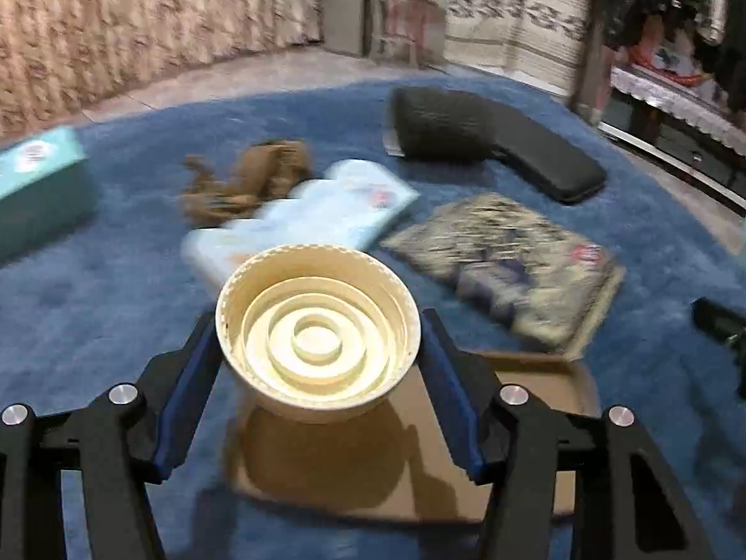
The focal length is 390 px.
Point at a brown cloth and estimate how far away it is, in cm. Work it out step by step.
Pixel: (248, 179)
Edge pixels: (182, 195), (310, 171)
Span in the image = sqrt((310 - 182)^2 + (195 - 171)^2) = 130 px
Physical span ≈ 8.4 cm
Depth = focal length * physical span / span in the image = 390 * 8.4 / 130 = 25.2 cm
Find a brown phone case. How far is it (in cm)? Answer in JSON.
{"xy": [418, 459], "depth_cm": 12.7}
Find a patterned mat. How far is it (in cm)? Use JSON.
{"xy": [507, 255], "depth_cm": 20.7}
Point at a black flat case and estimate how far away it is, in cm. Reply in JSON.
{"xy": [551, 160], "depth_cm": 28.9}
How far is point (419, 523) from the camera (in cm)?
10.8
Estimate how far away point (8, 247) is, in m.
0.21
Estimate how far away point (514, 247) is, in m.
0.21
